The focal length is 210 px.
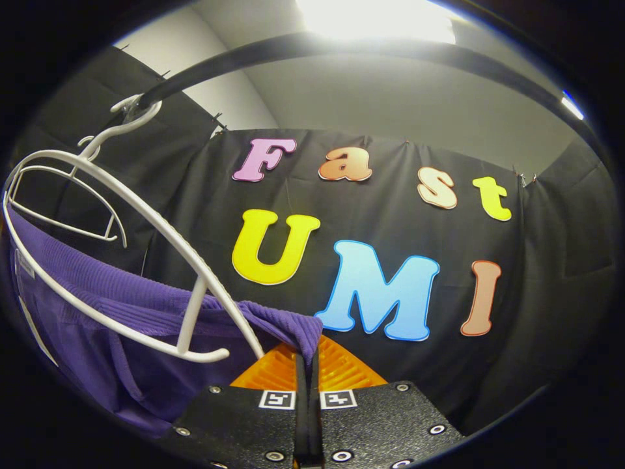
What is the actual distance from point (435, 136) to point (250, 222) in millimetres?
2769

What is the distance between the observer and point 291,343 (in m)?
0.115

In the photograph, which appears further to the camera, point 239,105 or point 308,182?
point 239,105

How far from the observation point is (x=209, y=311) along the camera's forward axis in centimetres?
12.6

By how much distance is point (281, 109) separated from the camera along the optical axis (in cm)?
257.0

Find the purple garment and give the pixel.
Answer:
(117,312)

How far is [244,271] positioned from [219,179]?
0.618 metres

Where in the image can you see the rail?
(346, 47)

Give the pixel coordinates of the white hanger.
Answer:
[151, 260]

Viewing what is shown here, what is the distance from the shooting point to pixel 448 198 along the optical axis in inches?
29.48

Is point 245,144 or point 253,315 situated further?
point 245,144

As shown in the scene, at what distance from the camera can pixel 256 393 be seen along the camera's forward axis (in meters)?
0.062

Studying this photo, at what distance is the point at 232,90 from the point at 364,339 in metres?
2.664

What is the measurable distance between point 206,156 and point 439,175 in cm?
132.0

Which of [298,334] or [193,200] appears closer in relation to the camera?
[298,334]

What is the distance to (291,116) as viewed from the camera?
2.750 meters

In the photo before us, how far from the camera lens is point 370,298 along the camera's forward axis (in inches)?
23.52

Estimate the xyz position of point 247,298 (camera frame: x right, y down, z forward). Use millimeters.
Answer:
(-229, 252, 676)

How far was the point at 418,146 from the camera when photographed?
0.930m

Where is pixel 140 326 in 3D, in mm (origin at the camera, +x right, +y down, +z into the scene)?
(-139, 83, 109)
